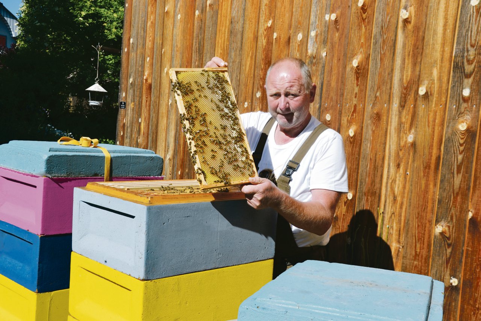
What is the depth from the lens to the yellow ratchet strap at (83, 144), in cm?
226.2
